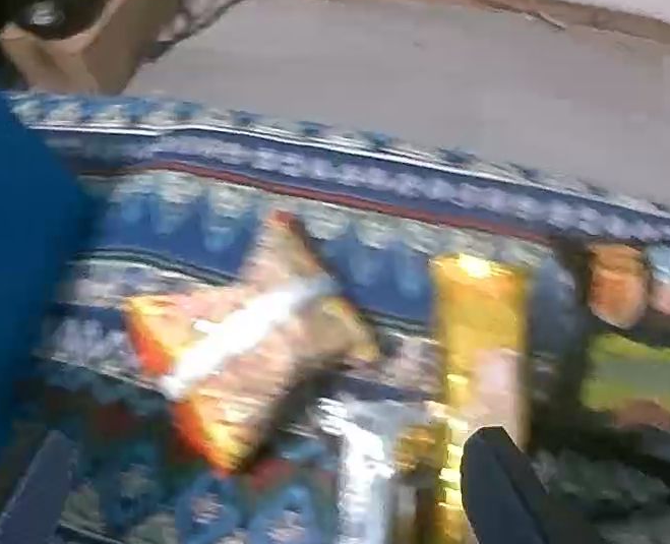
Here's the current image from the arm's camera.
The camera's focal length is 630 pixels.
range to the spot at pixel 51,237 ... 0.292 meters
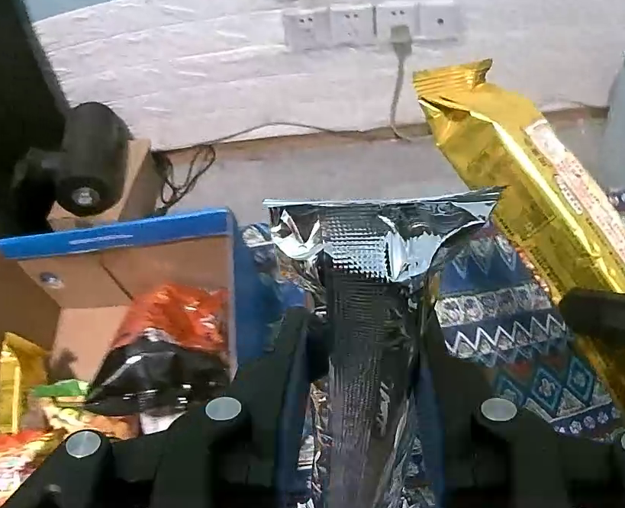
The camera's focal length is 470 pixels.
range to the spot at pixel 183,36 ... 0.792 meters
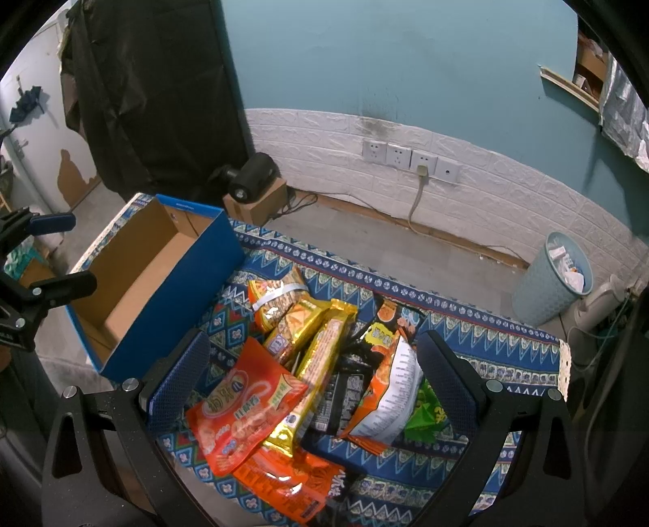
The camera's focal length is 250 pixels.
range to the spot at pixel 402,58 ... 0.478 meters
